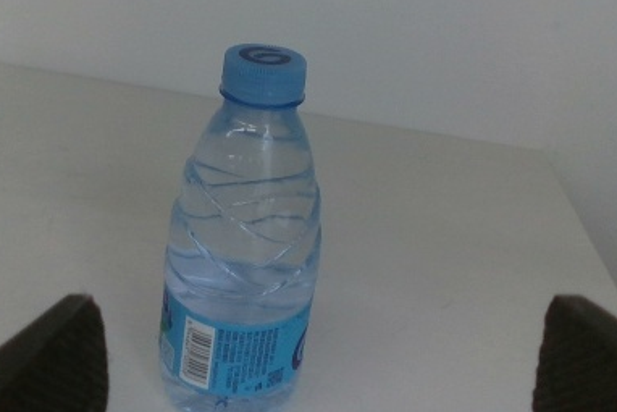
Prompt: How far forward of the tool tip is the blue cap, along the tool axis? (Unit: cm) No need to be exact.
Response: Approx. 16 cm.

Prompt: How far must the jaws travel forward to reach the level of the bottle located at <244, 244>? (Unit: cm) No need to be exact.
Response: Approx. 15 cm.

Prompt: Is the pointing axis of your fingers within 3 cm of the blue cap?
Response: Yep.

